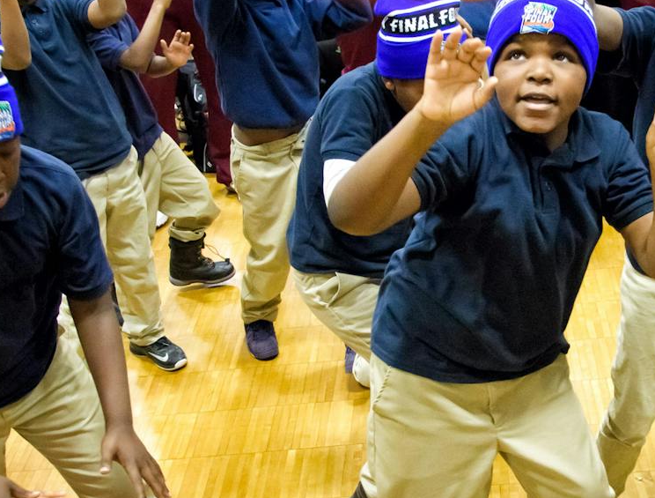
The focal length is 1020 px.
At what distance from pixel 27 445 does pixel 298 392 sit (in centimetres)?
86

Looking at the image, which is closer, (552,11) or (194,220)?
(552,11)

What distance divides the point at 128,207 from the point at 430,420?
157 centimetres

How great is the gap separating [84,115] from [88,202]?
108 centimetres

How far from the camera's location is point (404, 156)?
1.54m

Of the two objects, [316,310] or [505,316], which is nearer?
[505,316]

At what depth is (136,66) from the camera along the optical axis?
10.4 feet

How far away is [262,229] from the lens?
335cm

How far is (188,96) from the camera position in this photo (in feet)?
15.9

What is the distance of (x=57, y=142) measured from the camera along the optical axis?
302 cm

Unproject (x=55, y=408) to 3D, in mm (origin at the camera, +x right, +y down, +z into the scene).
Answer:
(-579, 340, 2174)

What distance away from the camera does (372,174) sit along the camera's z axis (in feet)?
5.17

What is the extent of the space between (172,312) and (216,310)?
0.17 metres

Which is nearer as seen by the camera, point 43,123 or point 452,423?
point 452,423

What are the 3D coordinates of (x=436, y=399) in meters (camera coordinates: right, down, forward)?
(0.21, 0.29, 1.98)

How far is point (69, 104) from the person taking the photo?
3.02 m

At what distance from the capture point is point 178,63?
326cm

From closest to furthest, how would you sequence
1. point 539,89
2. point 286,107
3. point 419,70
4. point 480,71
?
point 480,71
point 539,89
point 419,70
point 286,107

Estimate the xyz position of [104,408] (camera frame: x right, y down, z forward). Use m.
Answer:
(-0.44, 0.31, 2.01)

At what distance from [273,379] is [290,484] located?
572mm

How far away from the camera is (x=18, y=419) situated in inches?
84.3

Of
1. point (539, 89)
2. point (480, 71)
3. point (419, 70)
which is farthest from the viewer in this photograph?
point (419, 70)

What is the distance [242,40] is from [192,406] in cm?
117
